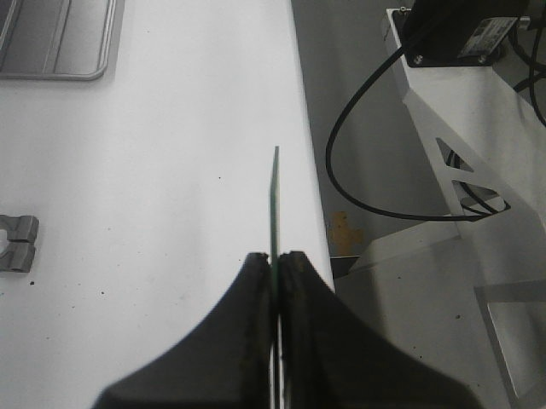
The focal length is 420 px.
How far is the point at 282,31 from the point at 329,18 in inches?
50.66

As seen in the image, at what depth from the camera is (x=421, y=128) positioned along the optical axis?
459 mm

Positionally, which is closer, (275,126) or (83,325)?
(83,325)

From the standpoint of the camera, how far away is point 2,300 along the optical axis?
0.29 m

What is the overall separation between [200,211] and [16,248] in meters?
0.13

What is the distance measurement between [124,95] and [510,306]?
0.54 meters

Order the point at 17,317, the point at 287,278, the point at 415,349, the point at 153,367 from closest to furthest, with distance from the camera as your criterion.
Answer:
1. the point at 153,367
2. the point at 287,278
3. the point at 17,317
4. the point at 415,349

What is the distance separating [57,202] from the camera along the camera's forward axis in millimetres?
323

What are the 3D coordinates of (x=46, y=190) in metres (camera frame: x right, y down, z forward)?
(-0.176, 0.004, 0.327)

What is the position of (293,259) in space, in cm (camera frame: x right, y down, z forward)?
(0.6, 2.1, 11.9)

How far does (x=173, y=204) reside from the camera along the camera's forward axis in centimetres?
33.4

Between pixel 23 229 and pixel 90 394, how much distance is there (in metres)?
0.12

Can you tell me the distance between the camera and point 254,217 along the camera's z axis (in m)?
0.34

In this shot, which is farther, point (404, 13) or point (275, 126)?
point (404, 13)

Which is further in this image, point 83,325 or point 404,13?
point 404,13

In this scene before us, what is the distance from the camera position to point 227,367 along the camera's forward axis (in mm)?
64

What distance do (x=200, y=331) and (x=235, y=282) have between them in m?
0.03

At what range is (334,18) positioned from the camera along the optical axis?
1623 mm

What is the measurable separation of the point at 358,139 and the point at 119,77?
1.03 metres

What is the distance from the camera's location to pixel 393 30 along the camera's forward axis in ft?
1.50

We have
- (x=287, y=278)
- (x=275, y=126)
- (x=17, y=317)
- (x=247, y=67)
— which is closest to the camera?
(x=287, y=278)

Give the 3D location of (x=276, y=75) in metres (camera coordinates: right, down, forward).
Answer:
(0.003, -0.109, 0.413)

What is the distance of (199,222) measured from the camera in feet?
1.08
